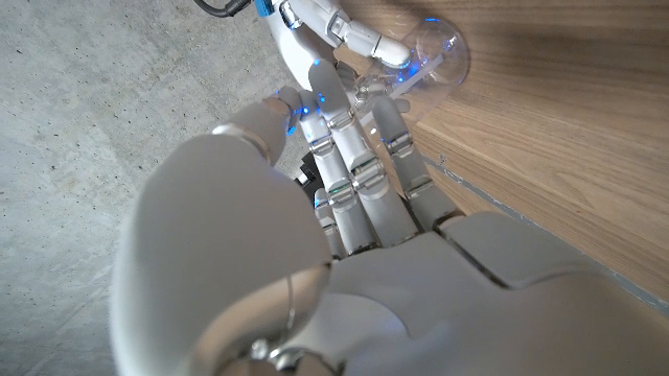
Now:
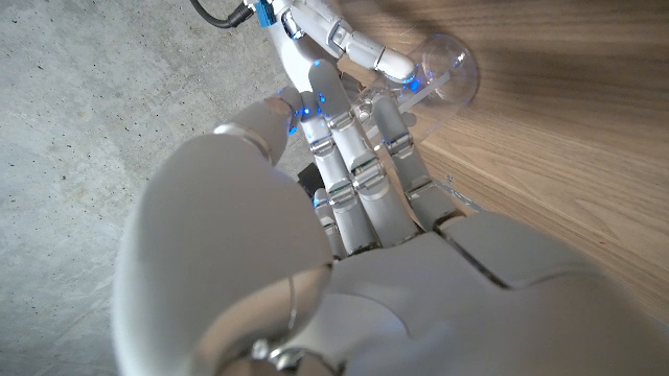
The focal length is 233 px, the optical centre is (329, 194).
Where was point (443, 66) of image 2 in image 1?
[436, 48]
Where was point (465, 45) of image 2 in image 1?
[456, 28]
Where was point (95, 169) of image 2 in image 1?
[85, 158]
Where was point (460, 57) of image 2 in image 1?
[452, 40]
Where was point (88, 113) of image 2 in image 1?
[73, 100]
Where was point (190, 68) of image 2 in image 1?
[179, 51]
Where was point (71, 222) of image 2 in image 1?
[64, 213]
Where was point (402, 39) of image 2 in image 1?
[398, 21]
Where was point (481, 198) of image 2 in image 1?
[472, 176]
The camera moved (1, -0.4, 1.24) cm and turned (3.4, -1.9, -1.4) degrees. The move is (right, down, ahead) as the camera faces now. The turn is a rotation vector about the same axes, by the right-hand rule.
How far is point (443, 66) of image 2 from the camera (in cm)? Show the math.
Same point in image 1: (436, 48)
Lens distortion: small, but non-square pixels can throw off triangulation
Estimated depth ≈ 19.3 cm
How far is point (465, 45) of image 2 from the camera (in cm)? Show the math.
Same point in image 1: (456, 28)
Lens distortion: small, but non-square pixels can throw off triangulation
Estimated depth ≈ 19.4 cm
